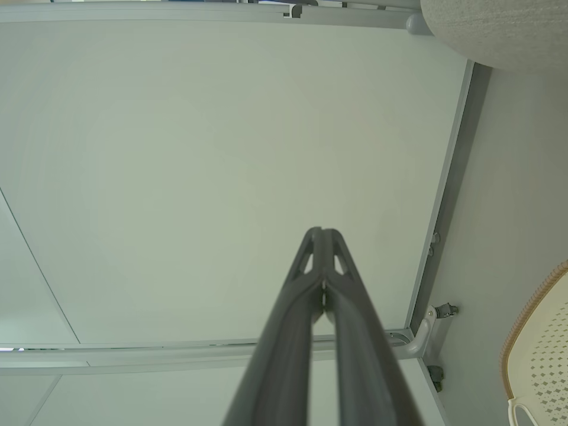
Please tell me the depth of point x=489, y=129 as seen from the camera. Answer: 65.6 cm.
Please tell me the depth of point x=486, y=19 as seen from the camera. Answer: 22.7 cm.
Please tell me the depth of point x=165, y=103 as seen from the camera. Answer: 69.3 cm.
